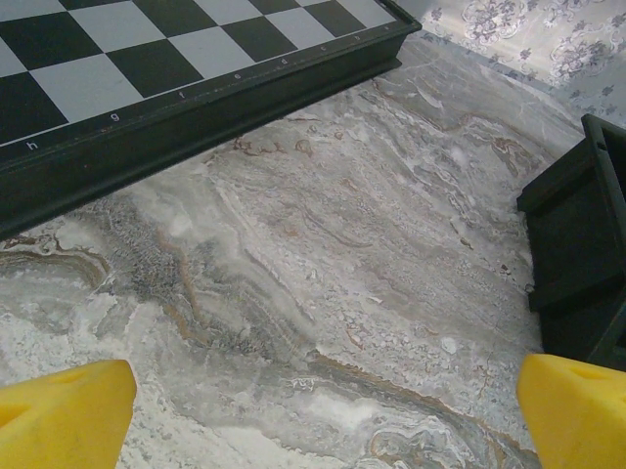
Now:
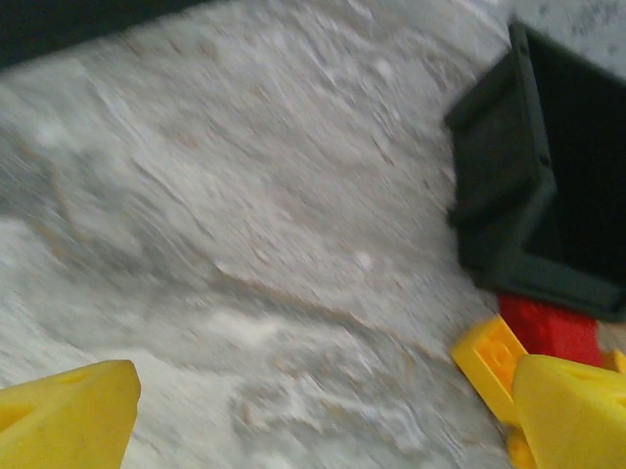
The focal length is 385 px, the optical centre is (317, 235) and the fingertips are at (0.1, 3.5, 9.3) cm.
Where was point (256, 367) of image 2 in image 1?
[354, 451]
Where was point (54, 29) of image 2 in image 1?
[187, 139]
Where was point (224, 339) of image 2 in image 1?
[324, 421]
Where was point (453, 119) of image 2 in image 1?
[525, 202]
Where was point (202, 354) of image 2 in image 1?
[306, 435]
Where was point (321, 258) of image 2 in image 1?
[409, 342]
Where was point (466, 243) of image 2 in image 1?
[548, 328]
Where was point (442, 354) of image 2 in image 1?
[531, 446]
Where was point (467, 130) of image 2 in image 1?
[541, 212]
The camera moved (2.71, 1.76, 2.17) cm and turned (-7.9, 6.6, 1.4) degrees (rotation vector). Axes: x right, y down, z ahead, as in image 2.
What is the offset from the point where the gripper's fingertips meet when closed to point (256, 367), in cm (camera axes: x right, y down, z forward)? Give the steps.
Match in image 1: (354, 451)
Lens distortion: small
Without the rotation = (354, 451) rotated by (7.9, -6.6, -1.4) degrees = (313, 385)
Disparity in x = 313 - 256 = 57 px
Pixels from centre = 313 - 317 = -4 px
Depth = (focal length * move right - pixels from centre * move ahead) / disparity = (385 * 2.71 - (-4) * 2.17) / 57 = (1043.35 - (-8.68)) / 57 = 1052.03 / 57 = 18.5 cm
Right of the camera = (x - centre x) * depth / focal length = (256 - 317) * 18.5 / 385 = -2.9 cm
Down from the camera = (y - centre y) * depth / focal length = (367 - 235) * 18.5 / 385 = 6.3 cm
Offset = (right, down, depth) - fingertips = (-2.9, 6.3, 18.5) - (0.1, 3.5, 9.3) = (-3.0, 2.8, 9.2) cm
Between the fingers? no
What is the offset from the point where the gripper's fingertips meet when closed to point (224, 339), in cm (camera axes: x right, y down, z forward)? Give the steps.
Match in image 1: (324, 421)
Lens distortion: small
Without the rotation = (324, 421) rotated by (7.9, -6.6, -1.4) degrees = (284, 360)
Disparity in x = 284 - 224 = 60 px
Pixels from centre = 284 - 317 = -33 px
Depth = (focal length * move right - pixels from centre * move ahead) / disparity = (385 * 2.71 - (-33) * 2.17) / 60 = (1043.35 - (-71.61)) / 60 = 1114.96 / 60 = 18.6 cm
Right of the camera = (x - centre x) * depth / focal length = (224 - 317) * 18.6 / 385 = -4.5 cm
Down from the camera = (y - centre y) * depth / focal length = (339 - 235) * 18.6 / 385 = 5.0 cm
Offset = (right, down, depth) - fingertips = (-4.5, 5.0, 18.6) - (0.1, 3.5, 9.3) = (-4.6, 1.5, 9.3) cm
Between the fingers? no
